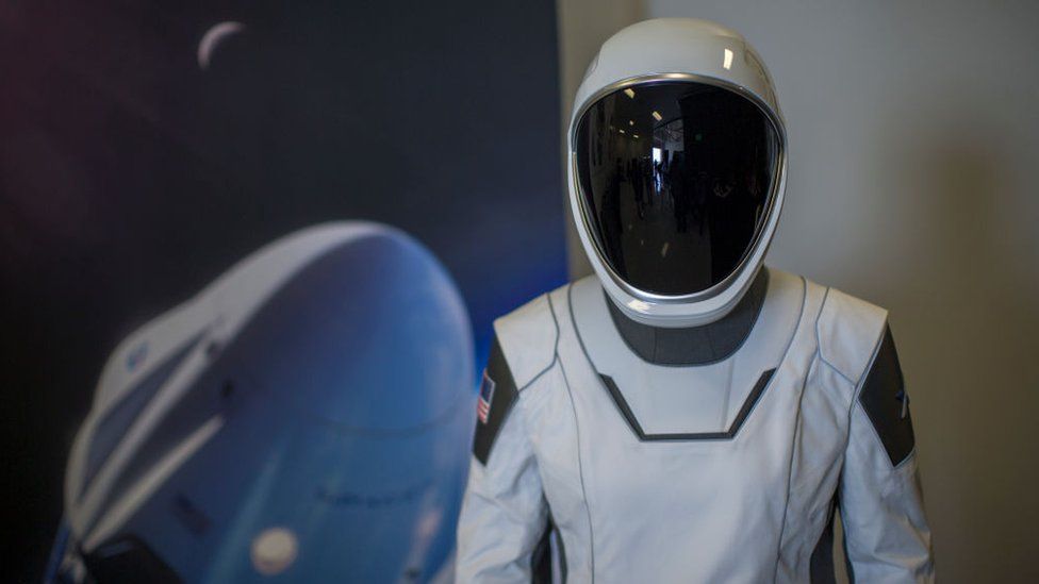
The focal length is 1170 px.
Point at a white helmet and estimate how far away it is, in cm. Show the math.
Location: (676, 169)
Edges: (676, 18), (676, 324)
Span in the image = 324 - 18 = 306 px
True span ~ 35.0 cm
Depth = focal length * true span / span in the image = 1170 * 35.0 / 306 = 133.8 cm
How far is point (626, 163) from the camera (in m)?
1.335
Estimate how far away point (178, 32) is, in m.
1.607
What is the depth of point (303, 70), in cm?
179.7
